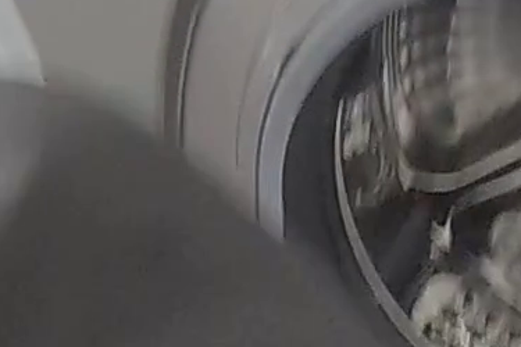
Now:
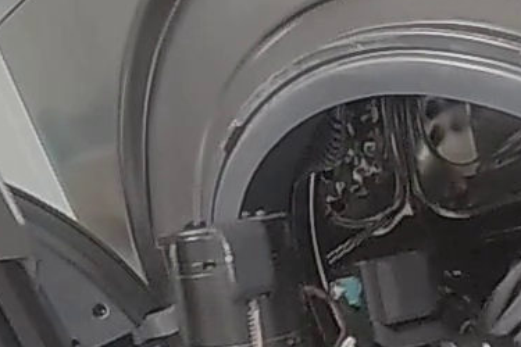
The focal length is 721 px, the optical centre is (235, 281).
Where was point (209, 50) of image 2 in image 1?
out of view
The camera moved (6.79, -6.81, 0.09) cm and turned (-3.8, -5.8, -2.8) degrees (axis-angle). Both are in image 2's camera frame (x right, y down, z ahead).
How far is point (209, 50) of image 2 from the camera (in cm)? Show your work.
Match in image 1: out of view, so can't triangulate
Depth by eye ≈ 32.0 cm
